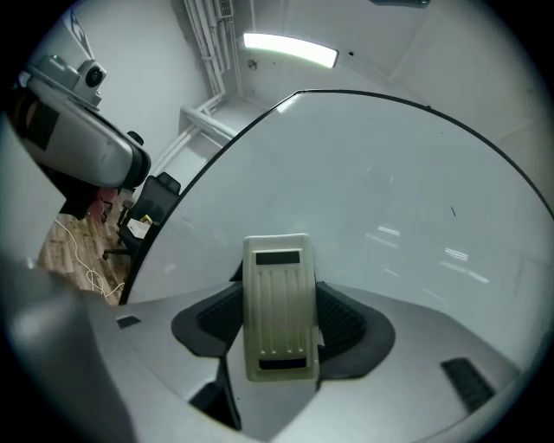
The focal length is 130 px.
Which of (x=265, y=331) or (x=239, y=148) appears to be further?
(x=239, y=148)

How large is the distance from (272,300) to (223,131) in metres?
2.300

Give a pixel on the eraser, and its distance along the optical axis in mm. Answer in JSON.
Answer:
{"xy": [277, 304], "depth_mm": 81}

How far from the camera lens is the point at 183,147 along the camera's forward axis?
2087 mm

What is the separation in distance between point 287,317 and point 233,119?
2.977 meters

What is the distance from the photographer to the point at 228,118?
2096 millimetres

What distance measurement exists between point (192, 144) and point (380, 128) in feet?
10.035

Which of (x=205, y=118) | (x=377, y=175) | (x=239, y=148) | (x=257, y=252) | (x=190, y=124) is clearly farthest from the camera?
(x=190, y=124)

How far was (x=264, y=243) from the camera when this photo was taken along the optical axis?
95 mm

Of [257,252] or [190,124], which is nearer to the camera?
[257,252]

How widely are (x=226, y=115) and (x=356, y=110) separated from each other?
2937 millimetres

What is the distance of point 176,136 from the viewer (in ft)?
6.576

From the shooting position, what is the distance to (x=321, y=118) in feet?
0.678

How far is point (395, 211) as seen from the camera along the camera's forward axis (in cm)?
10.2

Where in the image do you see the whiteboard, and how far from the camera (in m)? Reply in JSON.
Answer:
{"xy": [389, 191], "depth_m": 0.112}

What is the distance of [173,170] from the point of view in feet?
6.770

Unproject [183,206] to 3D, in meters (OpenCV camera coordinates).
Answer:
(-0.194, -0.028, 0.235)

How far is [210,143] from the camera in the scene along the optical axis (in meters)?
2.163

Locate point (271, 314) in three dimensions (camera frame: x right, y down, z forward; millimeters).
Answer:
(-5, 66, 80)
